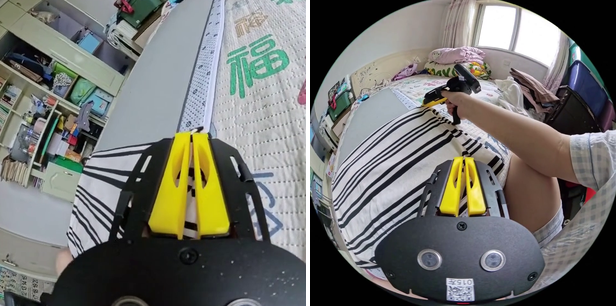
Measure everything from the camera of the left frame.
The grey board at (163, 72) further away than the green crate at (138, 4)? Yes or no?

no

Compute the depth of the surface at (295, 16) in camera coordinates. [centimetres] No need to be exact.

around 14 cm

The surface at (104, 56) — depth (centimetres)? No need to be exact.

around 310 cm

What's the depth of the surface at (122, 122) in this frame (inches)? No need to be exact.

around 25 in

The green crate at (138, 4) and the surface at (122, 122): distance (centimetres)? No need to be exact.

around 221 cm

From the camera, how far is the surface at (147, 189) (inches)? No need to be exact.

around 3 in

